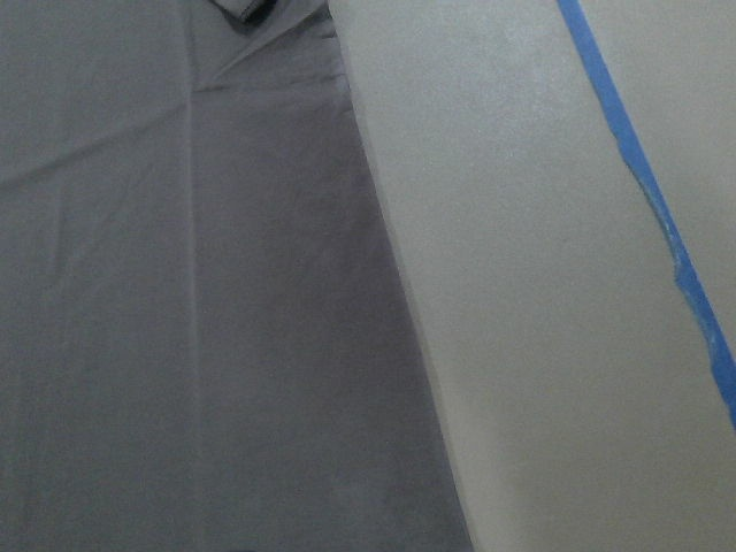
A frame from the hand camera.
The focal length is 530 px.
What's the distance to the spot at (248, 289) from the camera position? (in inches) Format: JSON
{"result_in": 12}
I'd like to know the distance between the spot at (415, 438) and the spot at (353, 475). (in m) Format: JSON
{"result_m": 0.04}
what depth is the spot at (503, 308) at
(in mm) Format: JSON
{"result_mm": 262}
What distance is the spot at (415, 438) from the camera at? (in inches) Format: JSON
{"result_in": 10}
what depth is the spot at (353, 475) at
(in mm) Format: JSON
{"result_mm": 263}
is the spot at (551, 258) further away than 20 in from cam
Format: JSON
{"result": false}
